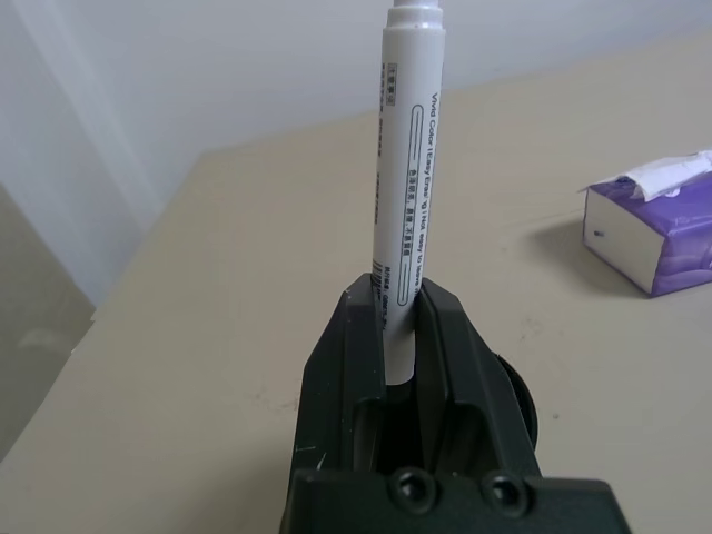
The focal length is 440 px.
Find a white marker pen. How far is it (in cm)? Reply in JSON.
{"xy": [407, 168], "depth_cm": 10.6}
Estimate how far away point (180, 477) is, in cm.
30.3
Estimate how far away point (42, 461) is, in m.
0.342
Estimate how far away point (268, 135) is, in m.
0.976
